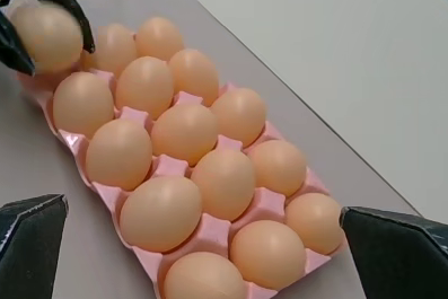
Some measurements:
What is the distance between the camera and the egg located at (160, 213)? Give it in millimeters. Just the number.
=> 233
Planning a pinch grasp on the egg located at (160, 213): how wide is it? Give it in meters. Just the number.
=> 0.043
